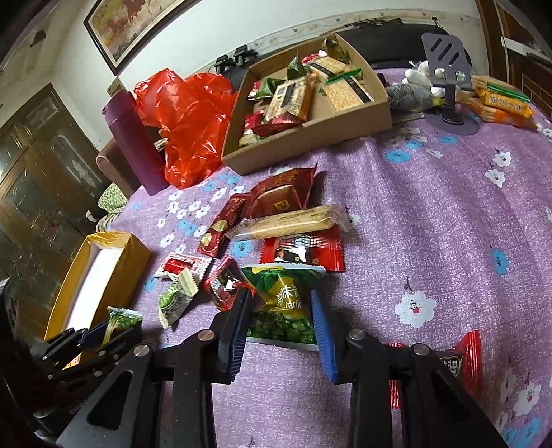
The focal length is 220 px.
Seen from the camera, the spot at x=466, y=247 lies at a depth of 10.9 cm.
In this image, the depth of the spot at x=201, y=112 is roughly 29.5 cm.
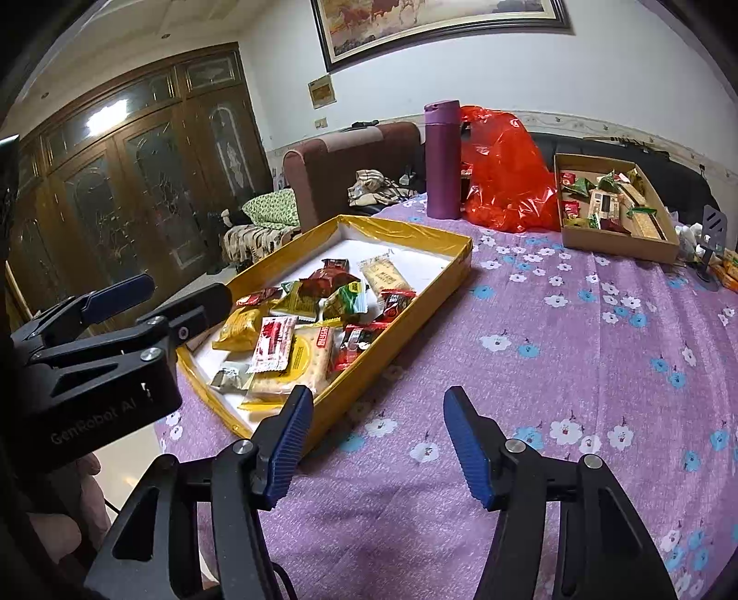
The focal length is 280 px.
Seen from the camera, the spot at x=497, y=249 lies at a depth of 37.1 cm.
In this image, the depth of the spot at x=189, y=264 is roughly 260.4 cm.
